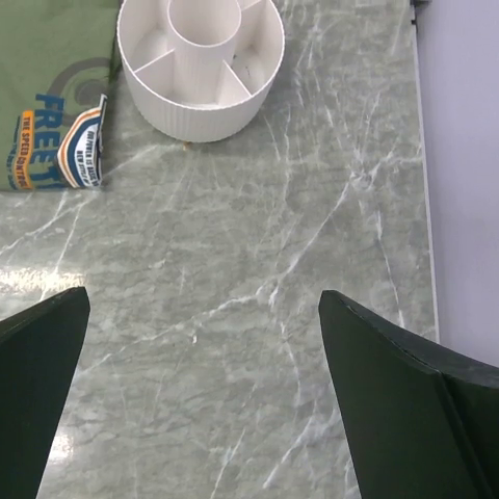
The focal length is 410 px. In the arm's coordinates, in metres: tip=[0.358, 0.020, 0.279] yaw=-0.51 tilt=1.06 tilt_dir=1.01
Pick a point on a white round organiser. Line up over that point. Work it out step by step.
White round organiser: pixel (202, 59)
Spot straight below the gripper: (189, 314)
Offset right in the image ≈ 0.006 m
Offset up in the image ≈ 0.215 m
Image right, in the arm's axes = (cos(yaw), sin(yaw)) = (cos(-0.51), sin(-0.51)) = (0.873, -0.488)
Image up, in the arm's axes = (-sin(yaw), cos(yaw)) = (0.488, 0.873)
Move = offset right × image right + offset up × image up = 0.006 × (0.873, -0.488) + 0.215 × (0.488, 0.873) = (0.110, 0.185) m
New position = tip + move = (0.358, 0.020) + (0.110, 0.185) = (0.468, 0.205) m
Length of the move = √(0.110² + 0.185²) = 0.215 m
Lined up before moving (within 0.02 m)? 0.215 ≥ 0.02, so no
